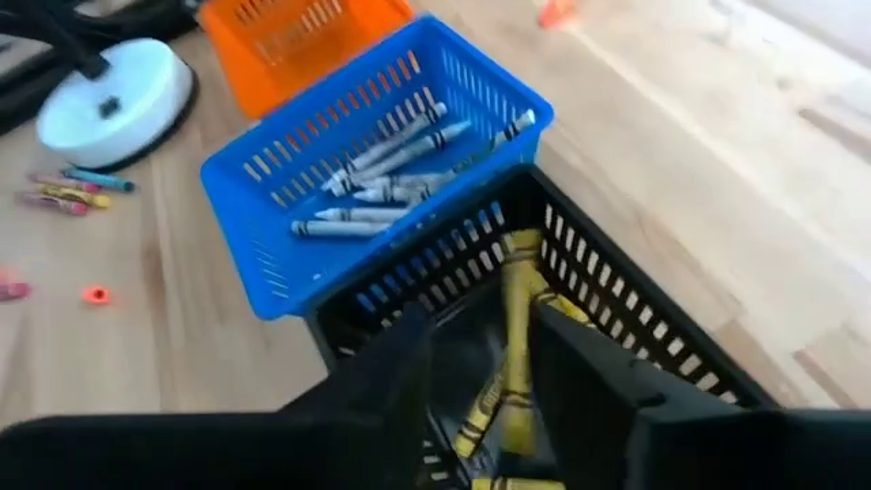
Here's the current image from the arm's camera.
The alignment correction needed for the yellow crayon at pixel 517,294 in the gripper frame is 2.3 centimeters to the right and 3.7 centimeters down.
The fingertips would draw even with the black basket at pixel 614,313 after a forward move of 5.8 centimeters.
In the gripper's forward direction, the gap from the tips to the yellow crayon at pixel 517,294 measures 8.7 centimeters.
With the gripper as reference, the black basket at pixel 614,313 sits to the right.
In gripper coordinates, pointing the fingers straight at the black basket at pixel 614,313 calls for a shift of 5.7 centimeters to the right and 3.1 centimeters down.
